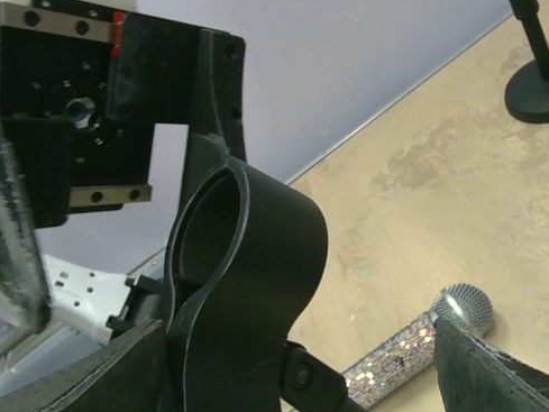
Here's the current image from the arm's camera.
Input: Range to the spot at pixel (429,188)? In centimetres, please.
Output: 51.6 centimetres
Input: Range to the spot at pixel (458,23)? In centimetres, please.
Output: 62.8 centimetres
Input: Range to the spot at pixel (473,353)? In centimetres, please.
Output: 10.8 centimetres
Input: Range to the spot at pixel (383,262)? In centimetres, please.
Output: 50.1 centimetres
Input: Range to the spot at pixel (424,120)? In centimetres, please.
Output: 57.3 centimetres
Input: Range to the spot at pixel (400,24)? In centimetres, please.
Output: 73.9 centimetres
